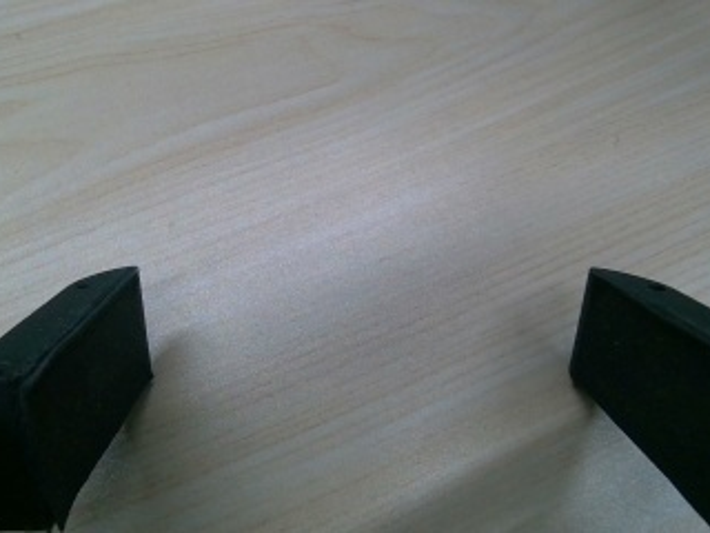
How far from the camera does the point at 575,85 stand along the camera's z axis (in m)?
0.16

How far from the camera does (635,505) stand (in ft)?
0.33

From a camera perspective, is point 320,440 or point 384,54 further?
point 384,54

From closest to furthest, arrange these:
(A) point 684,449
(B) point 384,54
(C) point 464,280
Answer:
(A) point 684,449
(C) point 464,280
(B) point 384,54

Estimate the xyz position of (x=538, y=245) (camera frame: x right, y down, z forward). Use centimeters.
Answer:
(4.7, -0.5, 12.8)

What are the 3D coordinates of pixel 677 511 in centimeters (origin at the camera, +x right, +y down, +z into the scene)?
(6.3, 4.8, 9.9)

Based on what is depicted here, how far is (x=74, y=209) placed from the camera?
12.2 cm

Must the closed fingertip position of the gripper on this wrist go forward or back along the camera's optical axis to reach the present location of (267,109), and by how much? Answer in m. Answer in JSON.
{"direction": "forward", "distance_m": 0.031}

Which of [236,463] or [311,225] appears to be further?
[311,225]

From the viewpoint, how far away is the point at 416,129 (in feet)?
0.48

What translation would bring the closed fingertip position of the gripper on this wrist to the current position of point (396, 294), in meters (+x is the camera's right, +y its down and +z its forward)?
(0.009, -0.001, 0.004)

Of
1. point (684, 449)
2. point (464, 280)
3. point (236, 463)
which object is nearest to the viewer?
point (684, 449)

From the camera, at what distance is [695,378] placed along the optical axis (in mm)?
70

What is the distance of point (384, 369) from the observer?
0.356 ft

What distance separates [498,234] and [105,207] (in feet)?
0.34

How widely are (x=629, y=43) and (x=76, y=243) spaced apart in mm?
188

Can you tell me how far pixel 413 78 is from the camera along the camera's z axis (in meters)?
0.16

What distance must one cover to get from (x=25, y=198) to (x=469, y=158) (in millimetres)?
123

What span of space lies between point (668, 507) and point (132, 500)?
0.11 metres

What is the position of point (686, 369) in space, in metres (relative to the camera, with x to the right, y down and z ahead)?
(0.046, 0.015, 0.071)

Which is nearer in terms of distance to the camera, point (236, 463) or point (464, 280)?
point (236, 463)

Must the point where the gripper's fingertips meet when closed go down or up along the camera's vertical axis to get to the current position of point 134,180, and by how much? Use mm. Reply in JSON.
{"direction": "up", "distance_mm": 31}

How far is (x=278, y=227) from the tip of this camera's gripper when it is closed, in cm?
2.9

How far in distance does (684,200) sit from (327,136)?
3.97 inches

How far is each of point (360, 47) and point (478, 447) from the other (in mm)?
129

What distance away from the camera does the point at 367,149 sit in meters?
0.14

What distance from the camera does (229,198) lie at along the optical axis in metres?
0.13
